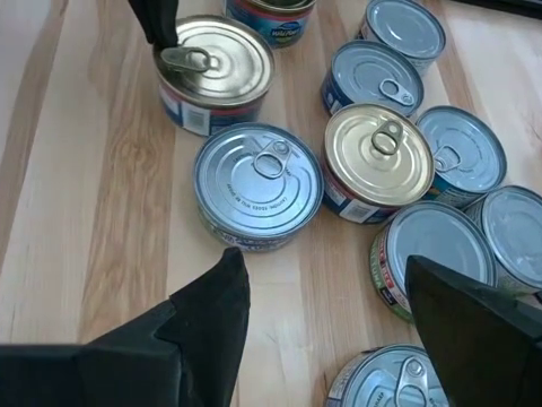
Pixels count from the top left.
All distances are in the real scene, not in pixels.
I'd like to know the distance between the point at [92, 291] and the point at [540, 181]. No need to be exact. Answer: 40 centimetres
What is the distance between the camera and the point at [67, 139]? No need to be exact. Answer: 27 centimetres
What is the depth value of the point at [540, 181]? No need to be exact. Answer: 34 centimetres
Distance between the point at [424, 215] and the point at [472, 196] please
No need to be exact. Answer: 6 centimetres
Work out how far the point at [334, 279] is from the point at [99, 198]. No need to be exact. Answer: 17 centimetres
